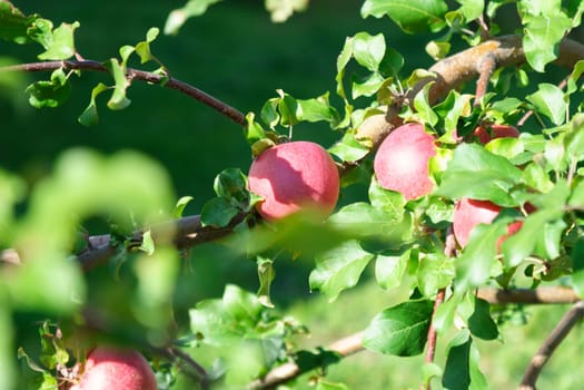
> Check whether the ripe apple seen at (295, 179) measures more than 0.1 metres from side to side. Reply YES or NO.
NO.
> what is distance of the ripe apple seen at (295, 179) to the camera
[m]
Approx. 1.21 metres.
